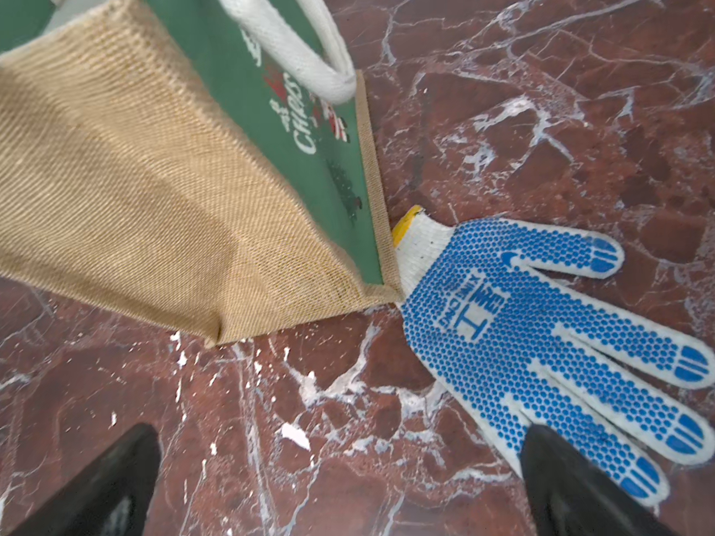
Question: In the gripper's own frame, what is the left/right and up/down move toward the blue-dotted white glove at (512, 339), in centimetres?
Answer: 12.0 centimetres right, 9.0 centimetres down

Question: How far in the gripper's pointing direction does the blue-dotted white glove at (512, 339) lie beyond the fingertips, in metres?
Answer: 0.135 metres

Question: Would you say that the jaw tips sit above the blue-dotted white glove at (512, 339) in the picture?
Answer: no

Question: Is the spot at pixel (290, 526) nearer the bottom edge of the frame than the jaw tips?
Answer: yes

